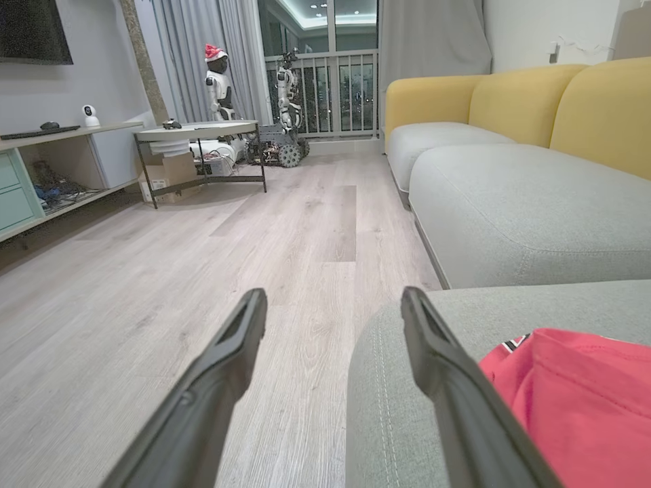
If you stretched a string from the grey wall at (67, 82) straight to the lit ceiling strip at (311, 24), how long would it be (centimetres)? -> 242.9 centimetres
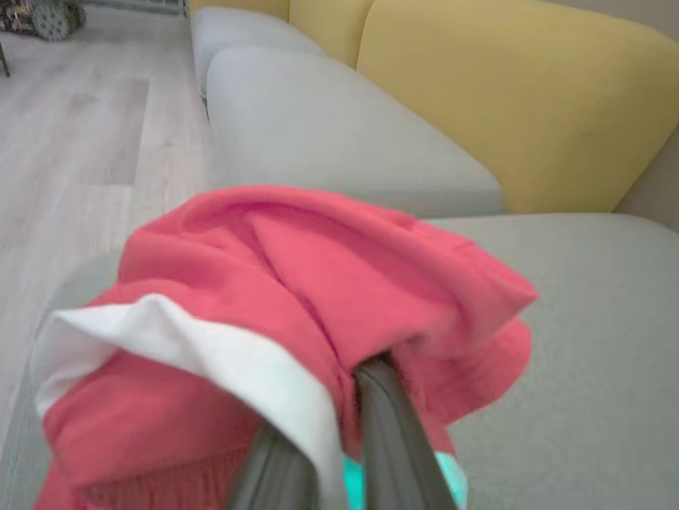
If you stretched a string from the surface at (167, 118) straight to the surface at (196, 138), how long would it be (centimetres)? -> 24.1 centimetres
